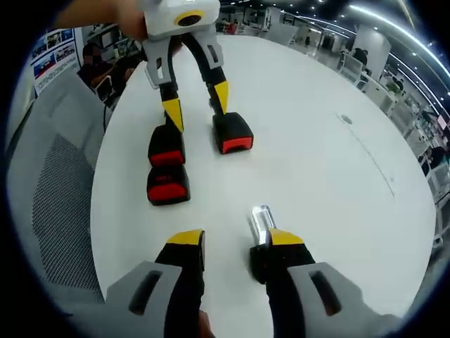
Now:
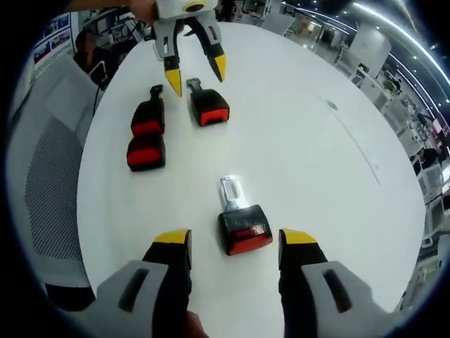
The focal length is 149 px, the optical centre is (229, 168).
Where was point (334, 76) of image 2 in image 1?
[343, 86]
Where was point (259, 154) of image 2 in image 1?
[285, 181]
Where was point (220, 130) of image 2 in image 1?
[245, 158]
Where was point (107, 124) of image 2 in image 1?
[120, 149]
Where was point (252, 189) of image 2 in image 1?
[279, 216]
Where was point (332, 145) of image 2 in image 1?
[351, 162]
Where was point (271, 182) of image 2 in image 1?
[297, 209]
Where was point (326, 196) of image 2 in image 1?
[348, 216]
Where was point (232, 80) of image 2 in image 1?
[248, 100]
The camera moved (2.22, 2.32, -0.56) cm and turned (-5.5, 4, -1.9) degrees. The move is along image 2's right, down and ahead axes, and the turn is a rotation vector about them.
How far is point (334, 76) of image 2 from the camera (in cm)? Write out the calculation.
Same point in image 1: (343, 86)
Lens distortion: too large to triangulate
Depth by eye: about 51.9 cm
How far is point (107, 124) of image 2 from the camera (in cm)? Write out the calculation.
Same point in image 1: (120, 149)
Lens distortion: too large to triangulate
Depth by eye: about 22.3 cm
